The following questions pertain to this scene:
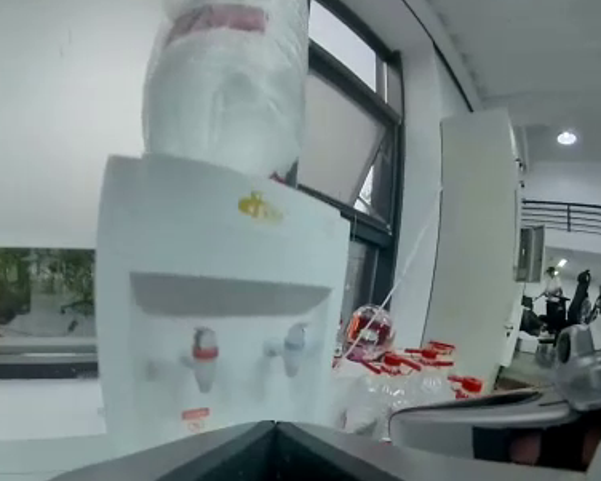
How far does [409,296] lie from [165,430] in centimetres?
144.9

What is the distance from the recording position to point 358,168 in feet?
5.055

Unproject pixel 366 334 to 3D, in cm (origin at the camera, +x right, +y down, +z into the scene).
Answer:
(33.5, 44.9, 110.8)

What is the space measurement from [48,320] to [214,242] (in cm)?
81.7

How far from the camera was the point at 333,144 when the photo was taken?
136.2cm

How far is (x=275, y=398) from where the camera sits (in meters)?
0.290

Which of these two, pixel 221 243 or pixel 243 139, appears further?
pixel 243 139

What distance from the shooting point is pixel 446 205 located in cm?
136.0

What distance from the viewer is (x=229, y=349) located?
255 mm

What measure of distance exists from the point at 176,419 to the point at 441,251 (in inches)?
58.33

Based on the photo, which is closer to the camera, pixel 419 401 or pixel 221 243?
pixel 221 243

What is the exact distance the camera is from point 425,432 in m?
0.092

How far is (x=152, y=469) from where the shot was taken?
4.5cm

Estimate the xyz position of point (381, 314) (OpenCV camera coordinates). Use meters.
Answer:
(0.413, 0.354, 1.155)

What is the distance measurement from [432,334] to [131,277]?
1473 millimetres

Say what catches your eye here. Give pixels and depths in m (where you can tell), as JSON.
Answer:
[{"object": "water dispenser", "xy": [221, 314]}, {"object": "upturned water bottle", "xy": [230, 48]}, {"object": "red tap", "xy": [200, 361], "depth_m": 0.185}]

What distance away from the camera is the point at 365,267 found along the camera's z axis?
1621mm

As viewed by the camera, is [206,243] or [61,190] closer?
[206,243]
